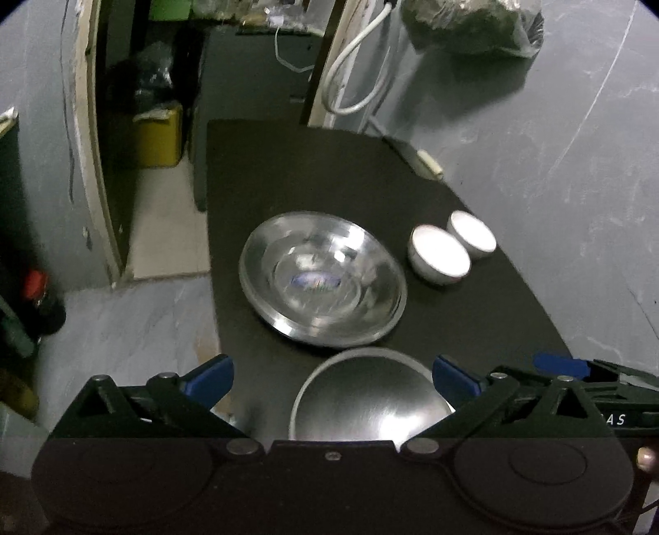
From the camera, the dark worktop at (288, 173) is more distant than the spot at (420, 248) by 3 inches.
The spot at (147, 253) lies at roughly 45 inches from the camera.
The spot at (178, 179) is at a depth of 59 inches.
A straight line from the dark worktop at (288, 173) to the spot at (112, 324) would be 36 inches long.
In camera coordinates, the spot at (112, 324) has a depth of 36 inches.
